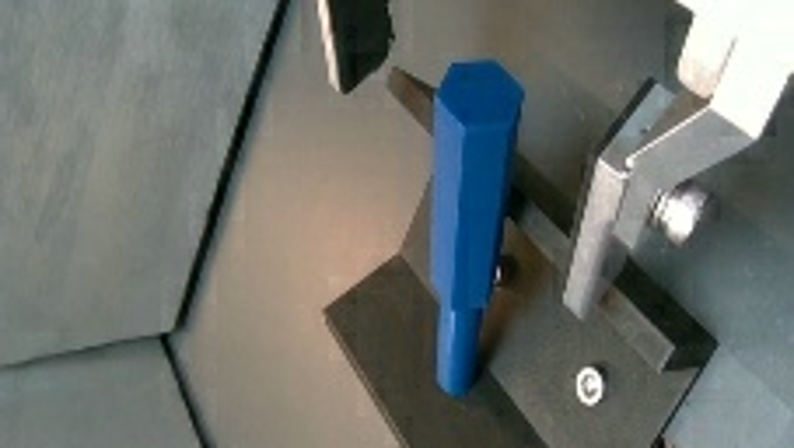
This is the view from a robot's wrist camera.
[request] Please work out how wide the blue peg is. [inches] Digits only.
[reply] 0.8
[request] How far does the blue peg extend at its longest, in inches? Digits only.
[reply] 3.7
